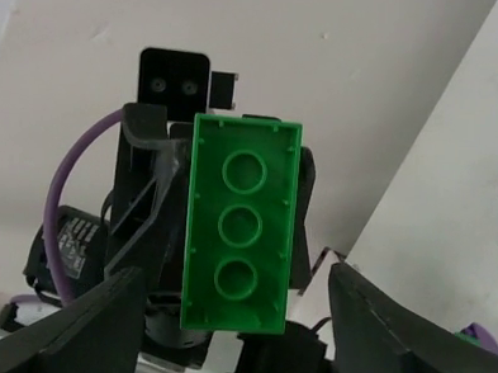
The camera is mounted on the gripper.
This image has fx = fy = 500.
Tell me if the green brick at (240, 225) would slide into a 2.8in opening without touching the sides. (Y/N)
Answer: Y
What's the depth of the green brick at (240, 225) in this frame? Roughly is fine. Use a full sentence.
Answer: From the viewpoint of this photo, the green brick at (240, 225) is 6in away.
